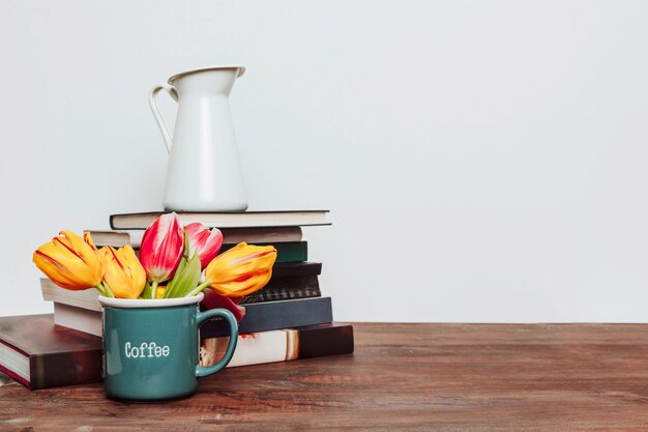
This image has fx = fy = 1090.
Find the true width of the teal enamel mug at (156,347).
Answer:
Approx. 11.9 cm
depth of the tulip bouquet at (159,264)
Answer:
Approx. 95.2 cm
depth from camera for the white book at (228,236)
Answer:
Approx. 109.8 cm
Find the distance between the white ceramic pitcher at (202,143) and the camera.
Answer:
Approx. 115.0 cm
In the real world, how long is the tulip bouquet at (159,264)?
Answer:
Approx. 20.9 cm
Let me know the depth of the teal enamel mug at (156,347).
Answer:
Approx. 93.8 cm
